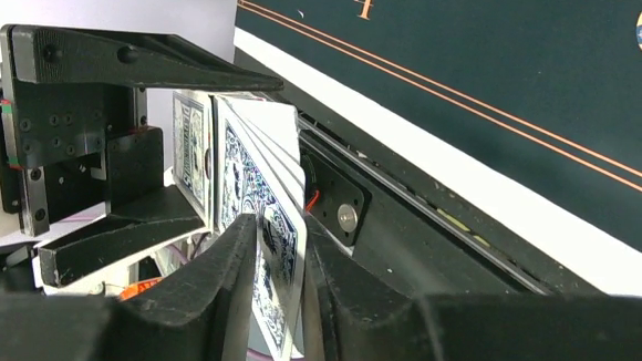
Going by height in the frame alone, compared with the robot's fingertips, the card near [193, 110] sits higher.
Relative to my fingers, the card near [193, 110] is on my left.
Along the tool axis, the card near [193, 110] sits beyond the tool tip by 0.081 m.
